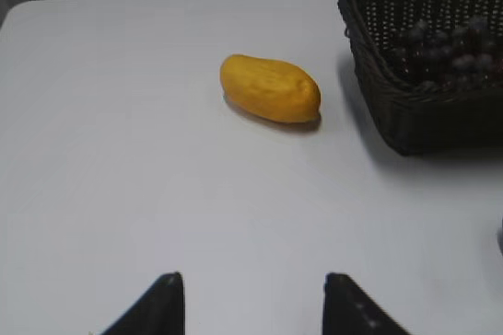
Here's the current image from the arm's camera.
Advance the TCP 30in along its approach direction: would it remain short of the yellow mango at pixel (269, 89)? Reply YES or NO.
NO

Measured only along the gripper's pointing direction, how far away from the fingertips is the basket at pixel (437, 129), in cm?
30.3

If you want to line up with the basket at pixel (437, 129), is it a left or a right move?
right

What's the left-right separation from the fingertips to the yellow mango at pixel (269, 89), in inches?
right by 0.9

